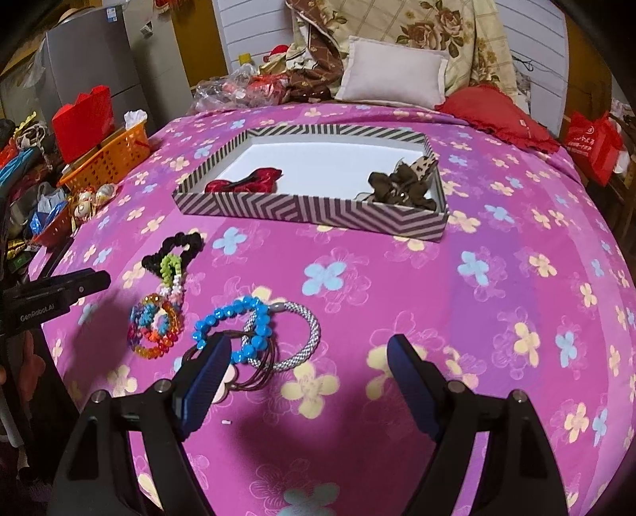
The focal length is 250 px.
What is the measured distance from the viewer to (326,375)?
0.155 metres

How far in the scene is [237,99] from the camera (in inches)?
31.55

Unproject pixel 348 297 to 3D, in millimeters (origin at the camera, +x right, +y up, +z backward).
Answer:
(34, -21, -192)

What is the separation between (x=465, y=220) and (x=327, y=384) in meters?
0.230

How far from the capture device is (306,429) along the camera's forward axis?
133 mm

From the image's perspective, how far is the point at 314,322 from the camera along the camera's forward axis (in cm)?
17.7

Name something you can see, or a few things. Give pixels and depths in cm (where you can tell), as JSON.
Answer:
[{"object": "silver woven bangle", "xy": [298, 337]}, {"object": "blue bead bracelet", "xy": [235, 329]}, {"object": "red bow", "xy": [242, 183], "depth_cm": 29.6}, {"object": "striped box", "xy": [313, 208], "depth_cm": 23.3}, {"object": "rainbow bead bracelet", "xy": [155, 329]}, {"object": "brown bow", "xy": [402, 186], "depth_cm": 22.9}]

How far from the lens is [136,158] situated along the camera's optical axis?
0.533 m

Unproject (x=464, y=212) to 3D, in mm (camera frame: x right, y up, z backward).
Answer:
(188, 70, -240)

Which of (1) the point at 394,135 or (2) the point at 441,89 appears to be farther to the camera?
(2) the point at 441,89

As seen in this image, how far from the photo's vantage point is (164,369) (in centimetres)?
16.8

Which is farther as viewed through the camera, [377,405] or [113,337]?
[113,337]

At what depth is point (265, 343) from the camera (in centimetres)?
16.2

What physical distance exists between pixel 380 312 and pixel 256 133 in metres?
0.403

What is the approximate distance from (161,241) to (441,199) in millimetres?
336

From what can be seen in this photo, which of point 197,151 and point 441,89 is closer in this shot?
point 197,151

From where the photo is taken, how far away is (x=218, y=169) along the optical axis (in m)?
0.354

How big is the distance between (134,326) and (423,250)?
290 mm
